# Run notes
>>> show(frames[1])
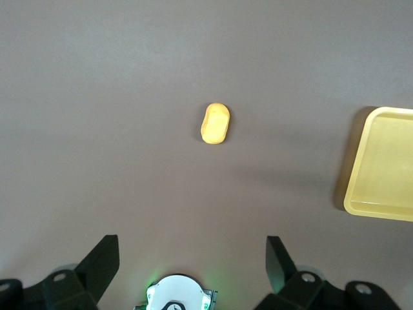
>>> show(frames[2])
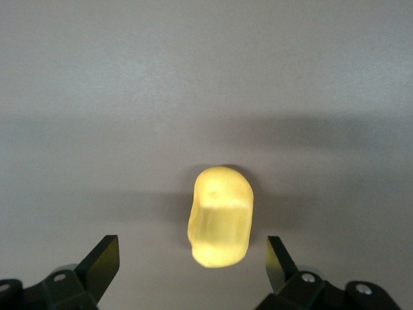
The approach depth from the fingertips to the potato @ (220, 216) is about 5.3 cm.
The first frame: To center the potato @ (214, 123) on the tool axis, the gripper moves 2.4 cm right and 10.3 cm up.
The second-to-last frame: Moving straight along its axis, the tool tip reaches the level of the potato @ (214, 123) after 39.7 cm.
